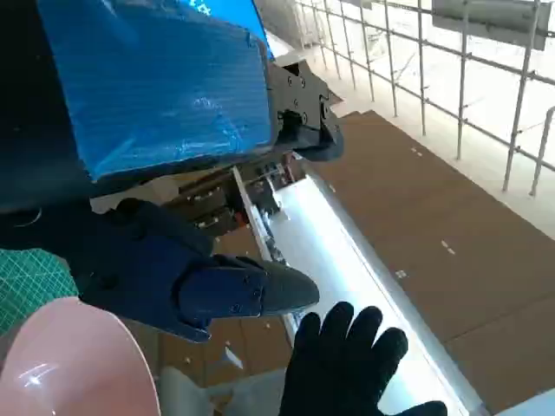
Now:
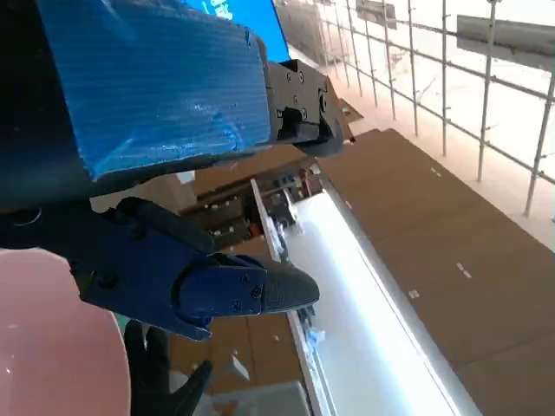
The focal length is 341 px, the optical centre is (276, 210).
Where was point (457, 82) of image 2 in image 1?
[432, 61]
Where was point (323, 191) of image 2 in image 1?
[307, 176]
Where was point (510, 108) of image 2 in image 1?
[486, 85]
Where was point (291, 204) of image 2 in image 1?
[275, 192]
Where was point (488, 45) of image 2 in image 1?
[463, 22]
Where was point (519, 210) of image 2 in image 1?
[498, 185]
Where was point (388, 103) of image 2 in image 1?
[367, 85]
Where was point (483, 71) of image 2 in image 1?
[459, 49]
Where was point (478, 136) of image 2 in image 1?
[456, 114]
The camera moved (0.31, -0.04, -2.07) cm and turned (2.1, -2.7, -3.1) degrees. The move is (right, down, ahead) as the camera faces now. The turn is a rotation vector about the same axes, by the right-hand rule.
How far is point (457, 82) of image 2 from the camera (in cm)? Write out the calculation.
Same point in image 1: (432, 61)
Lens distortion: small
With the camera's turn undone = (432, 61) rotated by (-2.1, 2.7, 3.1) degrees = (457, 81)
Parallax in y = 81 - 82 = -1 px, too small to triangulate
Estimated depth ~ 310.5 cm
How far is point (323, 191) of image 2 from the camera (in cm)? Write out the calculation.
Same point in image 1: (307, 176)
Lens distortion: small
With the camera's turn undone = (307, 176) rotated by (-2.1, 2.7, 3.1) degrees = (325, 191)
Parallax in x = 325 - 323 = 2 px, too small to triangulate
Estimated depth ~ 356.6 cm
